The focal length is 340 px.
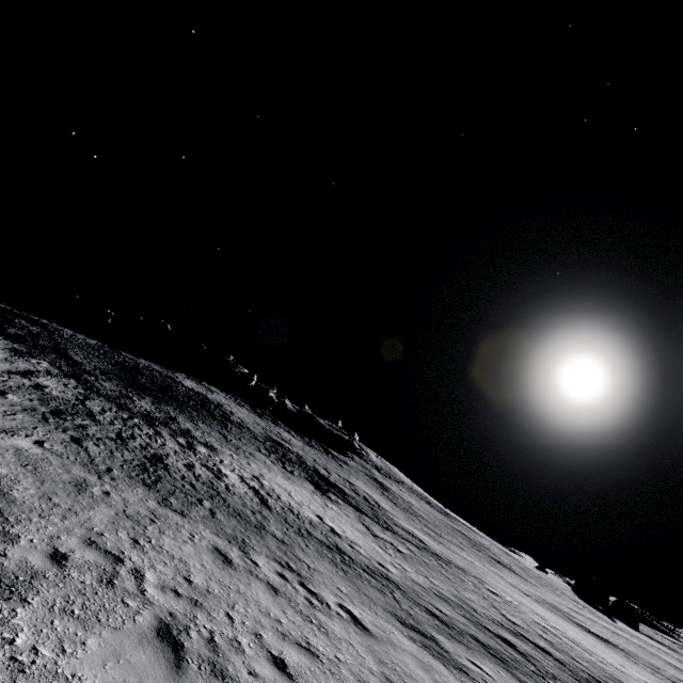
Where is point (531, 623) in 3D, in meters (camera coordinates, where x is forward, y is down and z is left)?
(20.12, 16.63, -11.23)

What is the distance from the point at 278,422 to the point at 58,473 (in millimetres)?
47629

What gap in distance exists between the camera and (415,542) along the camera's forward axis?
28.0 metres

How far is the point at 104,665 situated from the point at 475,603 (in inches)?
791

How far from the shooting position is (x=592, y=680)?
14.9 meters

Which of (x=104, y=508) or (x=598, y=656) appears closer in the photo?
(x=104, y=508)

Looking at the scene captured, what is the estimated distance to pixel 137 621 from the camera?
5.11 meters

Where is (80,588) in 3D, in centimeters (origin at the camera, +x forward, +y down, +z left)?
(523, 378, 400)

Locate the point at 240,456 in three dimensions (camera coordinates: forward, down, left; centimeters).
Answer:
(2530, 850, 747)

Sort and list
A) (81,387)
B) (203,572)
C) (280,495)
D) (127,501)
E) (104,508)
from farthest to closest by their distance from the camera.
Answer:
(81,387) → (280,495) → (127,501) → (104,508) → (203,572)

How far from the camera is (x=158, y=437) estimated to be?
19.0 meters

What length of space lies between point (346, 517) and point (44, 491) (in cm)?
1959

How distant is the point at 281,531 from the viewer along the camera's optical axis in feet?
44.5

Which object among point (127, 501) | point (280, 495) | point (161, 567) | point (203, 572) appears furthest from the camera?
point (280, 495)

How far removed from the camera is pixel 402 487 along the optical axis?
65.4 m

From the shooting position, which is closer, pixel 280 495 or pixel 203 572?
pixel 203 572

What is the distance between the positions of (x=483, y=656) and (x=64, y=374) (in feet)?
90.4

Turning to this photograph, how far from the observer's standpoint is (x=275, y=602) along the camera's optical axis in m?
7.87

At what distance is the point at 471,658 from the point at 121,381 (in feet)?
102

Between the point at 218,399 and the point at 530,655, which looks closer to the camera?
the point at 530,655

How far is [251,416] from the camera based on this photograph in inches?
1812

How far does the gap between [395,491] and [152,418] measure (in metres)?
42.2

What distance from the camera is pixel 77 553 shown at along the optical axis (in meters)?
6.07
